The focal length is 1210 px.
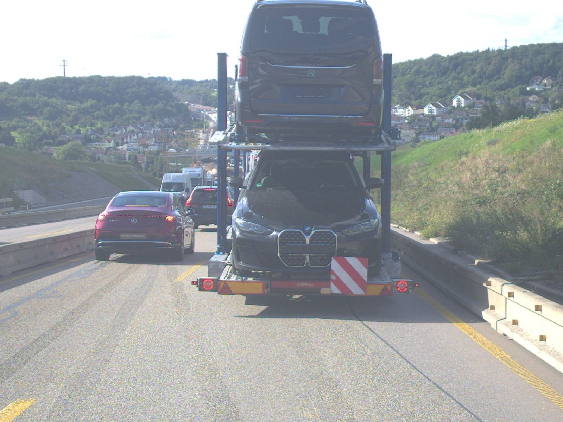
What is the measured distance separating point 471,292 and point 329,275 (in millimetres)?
1945

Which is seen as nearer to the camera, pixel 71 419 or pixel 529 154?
pixel 71 419

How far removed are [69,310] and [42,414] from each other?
6890mm

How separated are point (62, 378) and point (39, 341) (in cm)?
236

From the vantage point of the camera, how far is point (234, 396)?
886 centimetres

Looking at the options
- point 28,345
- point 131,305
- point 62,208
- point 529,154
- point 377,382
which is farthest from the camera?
point 529,154

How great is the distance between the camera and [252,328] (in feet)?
43.0

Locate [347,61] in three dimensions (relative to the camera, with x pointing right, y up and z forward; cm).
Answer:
(79, 178, 1442)

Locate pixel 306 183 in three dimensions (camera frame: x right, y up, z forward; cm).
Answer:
(31, 34, 1464)

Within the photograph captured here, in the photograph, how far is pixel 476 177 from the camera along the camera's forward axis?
2763 inches

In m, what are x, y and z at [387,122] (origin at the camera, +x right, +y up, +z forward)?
(1.28, 1.06, 14.51)

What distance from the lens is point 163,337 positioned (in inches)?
484

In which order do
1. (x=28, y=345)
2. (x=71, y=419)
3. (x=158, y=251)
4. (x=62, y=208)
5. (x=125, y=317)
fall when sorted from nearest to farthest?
(x=71, y=419) → (x=28, y=345) → (x=125, y=317) → (x=158, y=251) → (x=62, y=208)

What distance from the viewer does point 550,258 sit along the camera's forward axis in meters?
20.1

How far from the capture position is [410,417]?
317 inches

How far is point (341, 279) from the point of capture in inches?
526

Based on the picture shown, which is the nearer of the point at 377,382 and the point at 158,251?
the point at 377,382

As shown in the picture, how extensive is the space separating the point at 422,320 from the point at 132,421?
21.5 feet

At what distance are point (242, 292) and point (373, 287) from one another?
5.02 feet

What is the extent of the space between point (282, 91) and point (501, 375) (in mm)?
5635

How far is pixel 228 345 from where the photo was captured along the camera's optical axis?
11.8 metres

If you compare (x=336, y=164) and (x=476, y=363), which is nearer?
(x=476, y=363)

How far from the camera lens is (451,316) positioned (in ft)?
47.0
